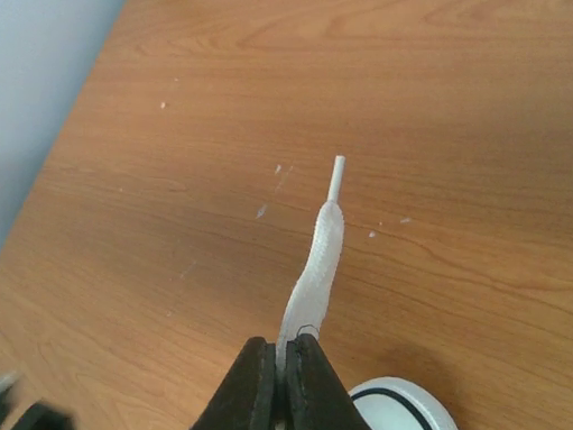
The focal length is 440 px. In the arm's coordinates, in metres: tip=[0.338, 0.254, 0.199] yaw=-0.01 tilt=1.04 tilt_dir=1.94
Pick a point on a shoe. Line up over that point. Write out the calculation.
Shoe: at (417, 429)
Where the gripper would land: (471, 401)
Offset right in the picture ~ -0.019 m
Offset up in the picture ~ -0.013 m
Picture right, in the arm's axes = (cos(yaw), sin(yaw)) = (cos(-0.01), sin(-0.01)) = (1.000, -0.010)
Picture up, in the arm's axes = (-sin(yaw), cos(yaw)) = (0.010, 1.000)
Move = offset right * picture right + offset up * picture up = -0.019 * (1.000, -0.010) + (-0.013) * (0.010, 1.000) = (-0.019, -0.013) m
Target = tip + move = (0.338, 0.254) + (-0.019, -0.013) = (0.319, 0.241) m
Length of the move = sqrt((-0.019)**2 + (-0.013)**2) = 0.023 m
Already lined up (within 0.02 m)? 0.023 >= 0.02, so no
